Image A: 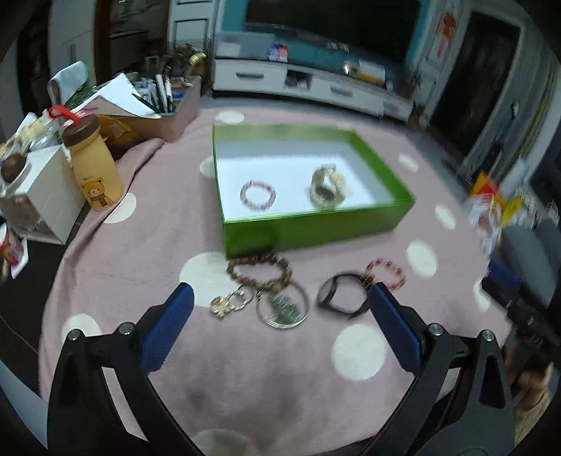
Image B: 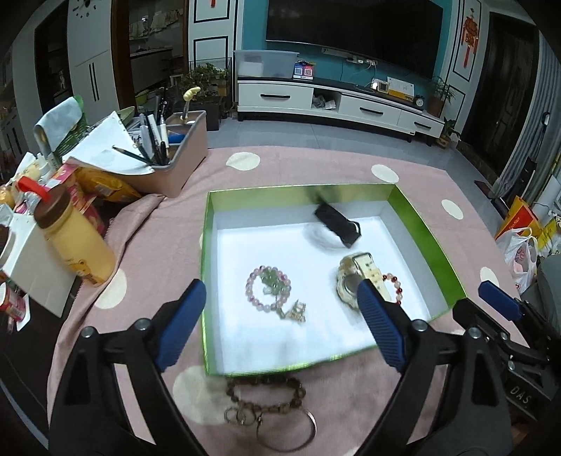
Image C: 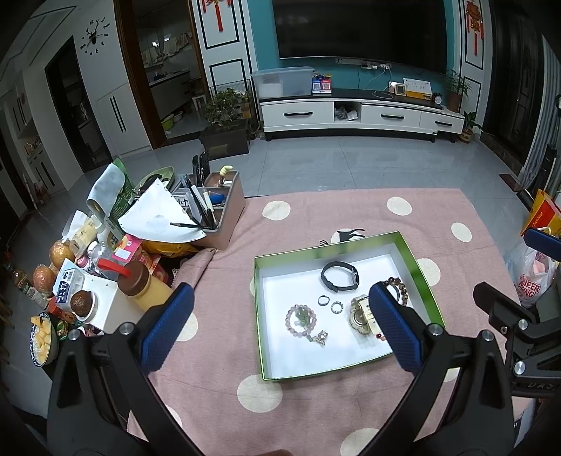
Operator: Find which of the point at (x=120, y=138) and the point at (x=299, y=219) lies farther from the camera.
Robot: The point at (x=120, y=138).
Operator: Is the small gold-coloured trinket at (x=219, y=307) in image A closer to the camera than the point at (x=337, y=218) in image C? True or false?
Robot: True.
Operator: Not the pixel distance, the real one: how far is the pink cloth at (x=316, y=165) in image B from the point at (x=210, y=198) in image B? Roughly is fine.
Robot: 26 cm.
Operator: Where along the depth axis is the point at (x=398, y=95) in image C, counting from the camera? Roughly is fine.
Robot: 153 cm.
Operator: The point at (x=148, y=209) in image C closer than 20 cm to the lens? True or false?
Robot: False.
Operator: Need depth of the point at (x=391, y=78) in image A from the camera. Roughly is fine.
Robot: 177 cm.
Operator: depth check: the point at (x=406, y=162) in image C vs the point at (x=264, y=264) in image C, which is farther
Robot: The point at (x=406, y=162) in image C.
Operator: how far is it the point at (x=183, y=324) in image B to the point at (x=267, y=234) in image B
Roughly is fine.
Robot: 23 cm.
